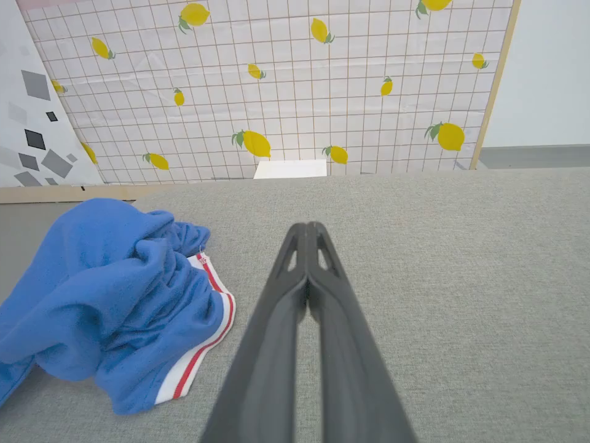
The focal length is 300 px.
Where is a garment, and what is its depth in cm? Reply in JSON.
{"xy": [114, 314], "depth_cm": 19.0}
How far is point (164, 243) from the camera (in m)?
0.233
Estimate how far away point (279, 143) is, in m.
0.880
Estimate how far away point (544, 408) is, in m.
0.177
